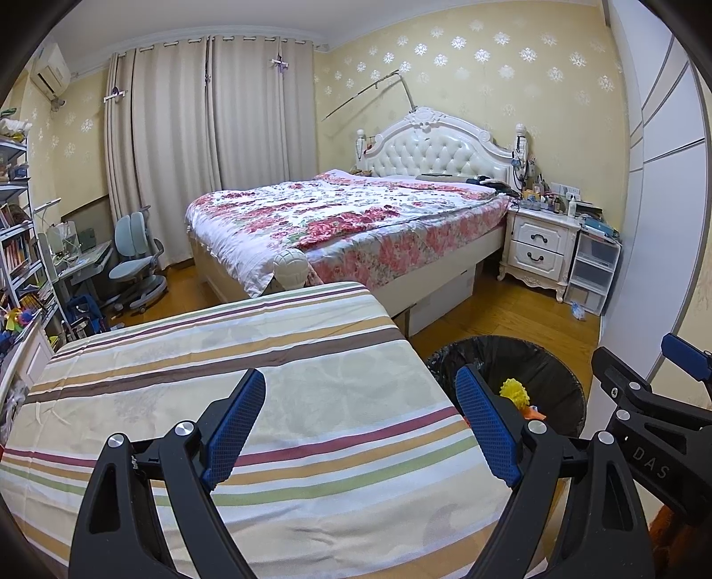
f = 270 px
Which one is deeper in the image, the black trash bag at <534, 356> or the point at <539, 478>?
black trash bag at <534, 356>
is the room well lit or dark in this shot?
well lit
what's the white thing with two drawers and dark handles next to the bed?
a nightstand
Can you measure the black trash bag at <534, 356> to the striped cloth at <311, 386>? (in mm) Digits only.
385
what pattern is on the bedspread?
red and pink flowers on white
